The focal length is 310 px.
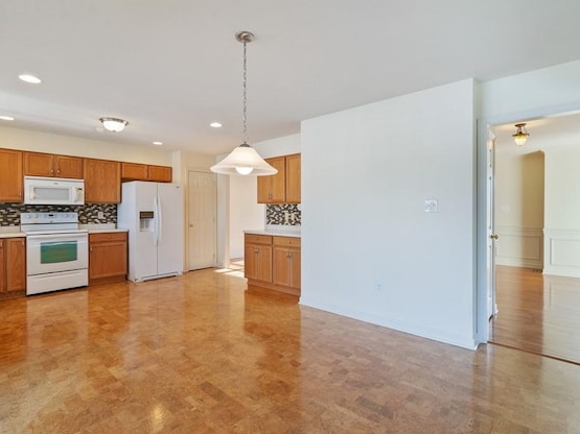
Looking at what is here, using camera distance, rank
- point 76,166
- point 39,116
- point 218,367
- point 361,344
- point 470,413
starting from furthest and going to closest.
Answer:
point 76,166 > point 39,116 > point 361,344 > point 218,367 > point 470,413

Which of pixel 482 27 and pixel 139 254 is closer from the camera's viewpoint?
pixel 482 27

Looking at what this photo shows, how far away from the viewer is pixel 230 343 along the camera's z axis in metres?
2.93

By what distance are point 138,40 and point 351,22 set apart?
1483 mm

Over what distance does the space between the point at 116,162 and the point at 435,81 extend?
5149 millimetres

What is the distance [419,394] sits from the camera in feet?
7.10

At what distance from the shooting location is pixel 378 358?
2694 millimetres

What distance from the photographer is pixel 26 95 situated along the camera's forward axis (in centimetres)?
325

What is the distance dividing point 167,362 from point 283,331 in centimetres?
118

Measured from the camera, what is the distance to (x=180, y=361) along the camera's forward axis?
2.57 meters

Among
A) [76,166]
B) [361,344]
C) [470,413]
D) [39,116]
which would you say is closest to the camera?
[470,413]

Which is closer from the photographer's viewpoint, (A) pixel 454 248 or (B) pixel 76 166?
(A) pixel 454 248

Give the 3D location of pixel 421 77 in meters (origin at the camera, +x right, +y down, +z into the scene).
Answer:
(1.19, -1.26, 2.87)

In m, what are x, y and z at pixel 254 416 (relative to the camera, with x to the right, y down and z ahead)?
(-0.22, 1.22, 1.90)

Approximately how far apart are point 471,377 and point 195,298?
11.0 ft

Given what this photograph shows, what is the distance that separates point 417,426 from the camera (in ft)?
6.06

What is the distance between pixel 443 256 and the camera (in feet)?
10.1

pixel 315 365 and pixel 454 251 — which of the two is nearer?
pixel 315 365

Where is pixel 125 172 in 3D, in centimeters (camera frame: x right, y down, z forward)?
(-300, -81, 565)

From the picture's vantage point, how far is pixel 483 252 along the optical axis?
301cm

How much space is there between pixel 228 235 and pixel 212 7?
205 inches

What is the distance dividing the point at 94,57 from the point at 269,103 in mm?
1712

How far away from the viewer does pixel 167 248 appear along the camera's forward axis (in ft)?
18.9
